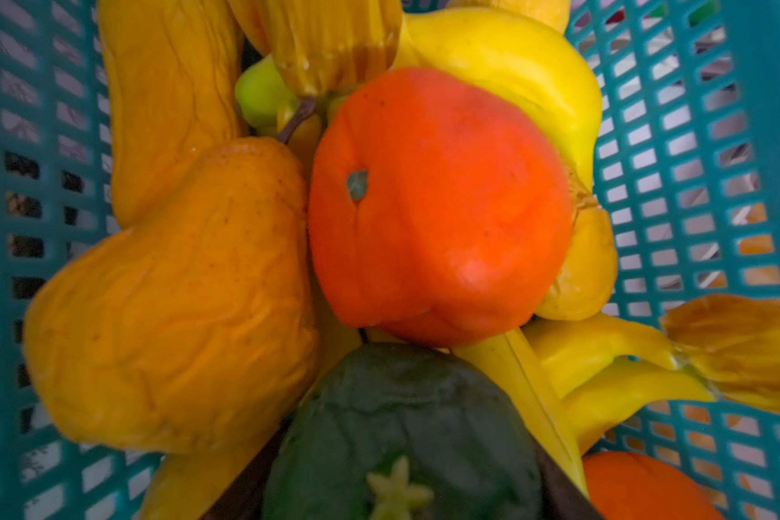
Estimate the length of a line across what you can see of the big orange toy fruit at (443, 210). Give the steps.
True span ≈ 6.3 cm
Endpoints: (312, 178), (568, 241)
Span in the image = √((568 − 312)² + (241 − 178)²) = 264 px
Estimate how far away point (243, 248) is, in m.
0.075
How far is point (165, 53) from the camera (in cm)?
10.3
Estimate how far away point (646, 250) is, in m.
0.135
